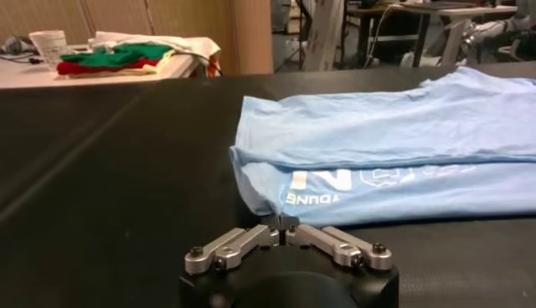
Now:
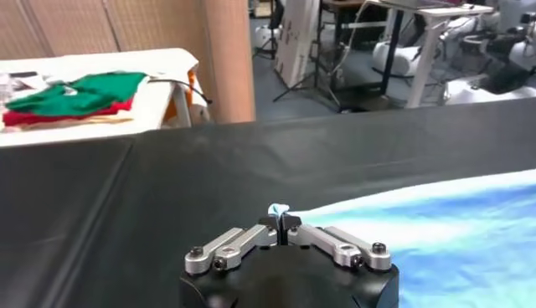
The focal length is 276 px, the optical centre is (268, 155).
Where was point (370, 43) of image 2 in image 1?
[400, 57]
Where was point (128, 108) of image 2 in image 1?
[153, 65]
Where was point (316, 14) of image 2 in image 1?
[341, 21]
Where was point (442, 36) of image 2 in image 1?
[468, 40]
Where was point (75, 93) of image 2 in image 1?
[113, 52]
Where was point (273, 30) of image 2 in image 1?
[301, 42]
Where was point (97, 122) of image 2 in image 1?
[127, 74]
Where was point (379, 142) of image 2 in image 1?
[360, 85]
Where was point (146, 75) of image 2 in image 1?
[172, 48]
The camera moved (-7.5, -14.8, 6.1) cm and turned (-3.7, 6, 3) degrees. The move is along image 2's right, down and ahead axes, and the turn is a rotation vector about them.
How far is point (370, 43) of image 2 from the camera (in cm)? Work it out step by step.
Same point in image 1: (400, 57)
Lens distortion: small
Without the rotation = (400, 57) rotated by (3.7, -6, -3) degrees = (363, 35)
Shift in y = 35 - 43 = -8 px, too small to triangulate
Depth ≈ 367.7 cm
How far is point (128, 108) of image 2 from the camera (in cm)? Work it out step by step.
Same point in image 1: (153, 65)
Lens distortion: small
Without the rotation = (153, 65) rotated by (3.7, -6, -3) degrees = (109, 47)
Shift in y = 47 - 108 = -61 px
Pixels from centre = 47 - 155 = -108 px
Depth = (focal length · move down - pixels from centre · move ahead) / shift = (276 · (-14.8) - (-108) · 6.1) / (-61) = (-4084.8 - (-658.8)) / (-61) = -3426 / (-61) = 56.2 cm
